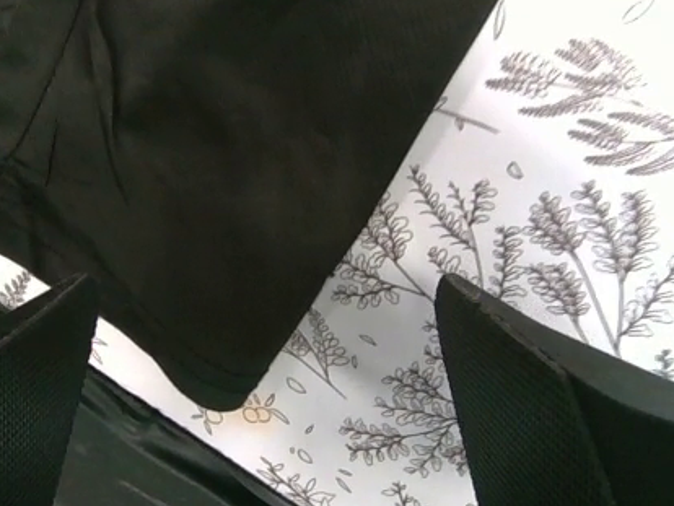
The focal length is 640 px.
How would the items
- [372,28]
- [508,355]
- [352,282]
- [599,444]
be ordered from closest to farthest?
[599,444] < [508,355] < [372,28] < [352,282]

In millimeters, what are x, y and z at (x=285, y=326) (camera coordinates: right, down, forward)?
(-15, 21, 185)

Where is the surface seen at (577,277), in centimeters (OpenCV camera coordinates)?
(5.8, 0.6, 16.4)

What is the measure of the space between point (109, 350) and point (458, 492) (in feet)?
0.374

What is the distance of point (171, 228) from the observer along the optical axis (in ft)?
0.598

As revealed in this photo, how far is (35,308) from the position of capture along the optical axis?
11.5 centimetres

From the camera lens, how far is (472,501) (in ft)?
0.621

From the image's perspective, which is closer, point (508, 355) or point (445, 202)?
point (508, 355)

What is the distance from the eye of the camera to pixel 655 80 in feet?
0.480

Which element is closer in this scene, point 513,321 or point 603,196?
point 513,321

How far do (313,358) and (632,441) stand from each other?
0.401ft

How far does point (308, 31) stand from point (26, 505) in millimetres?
120

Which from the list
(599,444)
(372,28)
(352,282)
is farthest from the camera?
(352,282)

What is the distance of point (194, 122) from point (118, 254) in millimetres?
49

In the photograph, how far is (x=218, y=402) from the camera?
0.647ft

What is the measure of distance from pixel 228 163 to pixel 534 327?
0.309 ft

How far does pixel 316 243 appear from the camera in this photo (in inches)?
6.89

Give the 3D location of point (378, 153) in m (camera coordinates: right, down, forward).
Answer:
(0.010, -0.025, 0.164)

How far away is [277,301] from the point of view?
18.3 cm

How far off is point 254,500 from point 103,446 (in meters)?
0.056

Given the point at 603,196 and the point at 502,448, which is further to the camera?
the point at 603,196

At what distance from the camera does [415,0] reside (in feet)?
0.493

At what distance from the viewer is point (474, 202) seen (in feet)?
0.536
